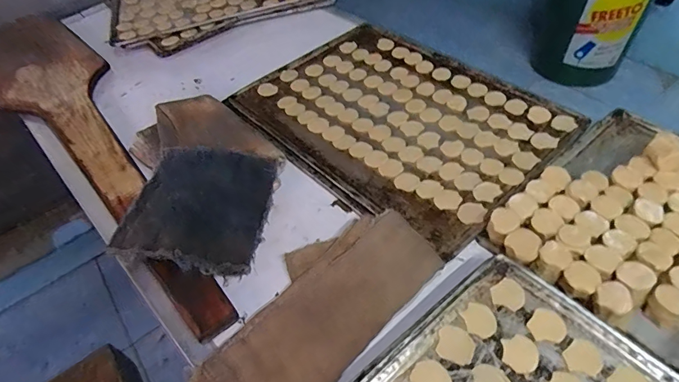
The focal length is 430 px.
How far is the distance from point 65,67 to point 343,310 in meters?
0.72

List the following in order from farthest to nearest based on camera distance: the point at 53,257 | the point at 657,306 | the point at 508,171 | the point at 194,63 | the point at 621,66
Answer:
the point at 621,66, the point at 53,257, the point at 194,63, the point at 508,171, the point at 657,306

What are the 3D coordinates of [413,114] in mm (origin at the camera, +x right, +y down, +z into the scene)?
(114, -117, 658)

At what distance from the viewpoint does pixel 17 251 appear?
1.22 meters

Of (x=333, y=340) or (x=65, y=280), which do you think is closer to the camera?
(x=333, y=340)

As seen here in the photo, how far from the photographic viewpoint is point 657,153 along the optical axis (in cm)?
50.3

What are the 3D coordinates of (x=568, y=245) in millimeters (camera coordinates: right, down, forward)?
(244, 58, 456)

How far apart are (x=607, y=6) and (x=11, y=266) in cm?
226.4

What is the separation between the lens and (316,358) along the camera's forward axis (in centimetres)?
40.7

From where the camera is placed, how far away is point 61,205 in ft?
4.02

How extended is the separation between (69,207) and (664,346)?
1.38 meters

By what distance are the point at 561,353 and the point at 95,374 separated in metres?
1.07

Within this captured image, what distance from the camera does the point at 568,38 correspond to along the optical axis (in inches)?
73.36

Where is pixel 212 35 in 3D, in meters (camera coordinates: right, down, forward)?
(-0.255, -0.312, 0.857)

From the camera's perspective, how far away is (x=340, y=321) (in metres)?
0.42

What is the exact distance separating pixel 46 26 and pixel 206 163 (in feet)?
1.94

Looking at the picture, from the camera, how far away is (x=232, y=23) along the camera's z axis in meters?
0.87

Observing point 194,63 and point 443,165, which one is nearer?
point 443,165

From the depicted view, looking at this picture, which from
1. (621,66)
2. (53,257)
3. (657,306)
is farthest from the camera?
(621,66)

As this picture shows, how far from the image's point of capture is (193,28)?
83.9 cm

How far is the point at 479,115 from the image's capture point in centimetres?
64.4

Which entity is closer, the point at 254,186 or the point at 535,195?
the point at 535,195

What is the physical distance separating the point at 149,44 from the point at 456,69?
0.57 metres
